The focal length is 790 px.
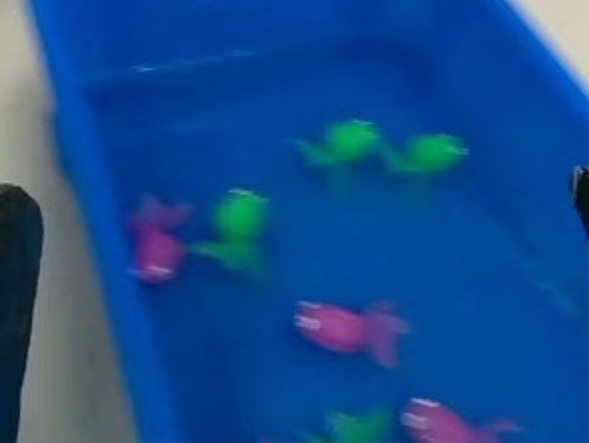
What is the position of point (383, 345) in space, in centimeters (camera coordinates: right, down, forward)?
(3.2, 4.4, 29.0)

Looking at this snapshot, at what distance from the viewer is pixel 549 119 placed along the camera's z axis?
30.5 centimetres

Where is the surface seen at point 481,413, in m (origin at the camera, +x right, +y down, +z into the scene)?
(0.063, 0.064, 0.277)

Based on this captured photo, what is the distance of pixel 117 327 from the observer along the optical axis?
0.714 ft

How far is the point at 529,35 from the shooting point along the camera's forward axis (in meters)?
0.311

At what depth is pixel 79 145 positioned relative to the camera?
246mm

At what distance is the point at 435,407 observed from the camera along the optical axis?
27.3 cm

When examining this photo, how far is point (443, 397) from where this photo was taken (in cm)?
28.0

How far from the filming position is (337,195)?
12.98 inches

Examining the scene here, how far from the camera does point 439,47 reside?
362mm

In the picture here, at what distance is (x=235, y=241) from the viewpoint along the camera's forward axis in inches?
11.98
